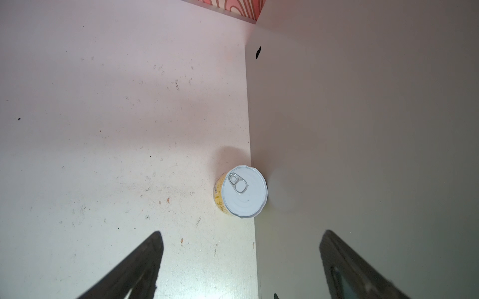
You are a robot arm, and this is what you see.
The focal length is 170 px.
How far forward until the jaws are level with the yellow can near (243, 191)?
Roughly 0.138 m.
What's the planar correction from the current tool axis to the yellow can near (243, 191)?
Move the gripper 0.007 m right and 0.083 m down.
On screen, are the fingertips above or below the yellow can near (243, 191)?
In the picture, the fingertips are below the yellow can near (243, 191).
